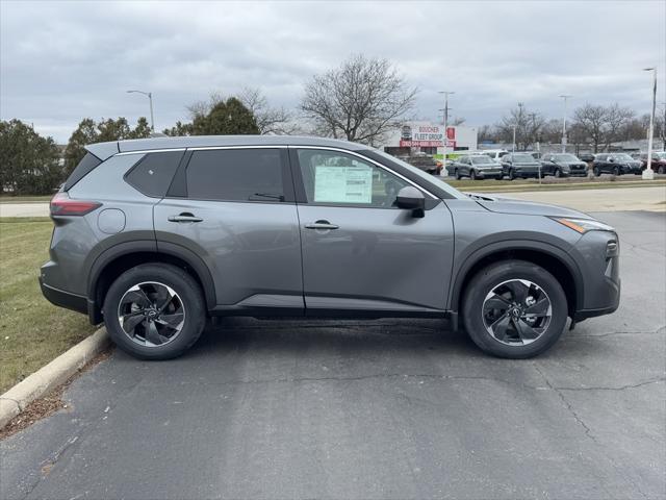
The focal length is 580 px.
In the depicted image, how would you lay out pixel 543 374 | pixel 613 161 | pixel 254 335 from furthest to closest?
pixel 613 161 > pixel 254 335 > pixel 543 374

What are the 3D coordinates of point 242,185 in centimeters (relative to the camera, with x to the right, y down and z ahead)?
(-72, -51, 462)

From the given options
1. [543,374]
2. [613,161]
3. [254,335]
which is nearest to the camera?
[543,374]

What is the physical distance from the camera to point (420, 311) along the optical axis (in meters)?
4.56

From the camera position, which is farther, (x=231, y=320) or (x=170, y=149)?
(x=231, y=320)

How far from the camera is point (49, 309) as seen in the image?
5.95 metres

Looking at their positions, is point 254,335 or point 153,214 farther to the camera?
point 254,335

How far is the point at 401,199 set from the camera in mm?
4348

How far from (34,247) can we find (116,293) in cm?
653

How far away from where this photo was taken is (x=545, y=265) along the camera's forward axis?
4.70 meters

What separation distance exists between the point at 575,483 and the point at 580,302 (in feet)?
6.31

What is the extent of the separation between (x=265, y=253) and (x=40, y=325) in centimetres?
253

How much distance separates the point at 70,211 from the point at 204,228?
1.10m

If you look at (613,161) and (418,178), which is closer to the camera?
(418,178)

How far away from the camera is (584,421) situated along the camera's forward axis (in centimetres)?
364

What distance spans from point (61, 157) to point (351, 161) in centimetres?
3545

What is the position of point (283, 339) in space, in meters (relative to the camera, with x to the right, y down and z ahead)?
(-0.45, 0.82, 5.29)

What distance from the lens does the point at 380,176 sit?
4.59 m

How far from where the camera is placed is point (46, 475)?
307cm

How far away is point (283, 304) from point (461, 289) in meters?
1.44

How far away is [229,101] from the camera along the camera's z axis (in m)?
31.5

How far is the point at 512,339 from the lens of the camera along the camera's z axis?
4.68 meters

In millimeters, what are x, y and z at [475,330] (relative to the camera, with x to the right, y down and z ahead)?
(1136, 645, 4602)
